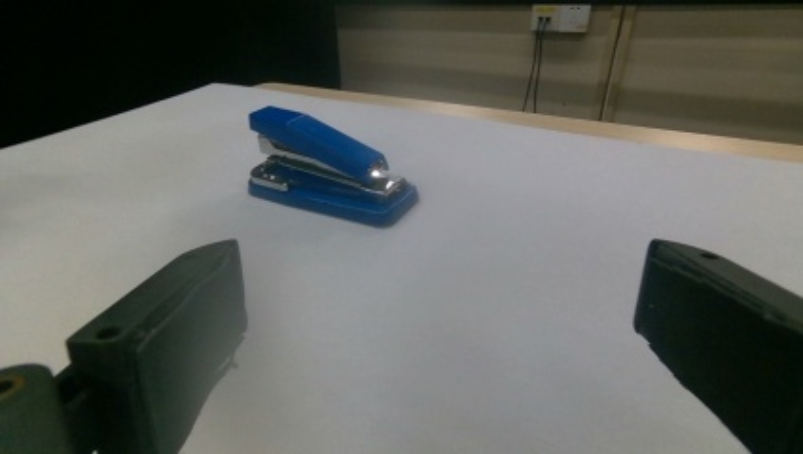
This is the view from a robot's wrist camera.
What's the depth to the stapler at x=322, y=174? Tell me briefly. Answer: In this image, the depth of the stapler at x=322, y=174 is roughly 29.7 centimeters.
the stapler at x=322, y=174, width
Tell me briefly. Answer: For the stapler at x=322, y=174, the width is 5.9 centimeters.
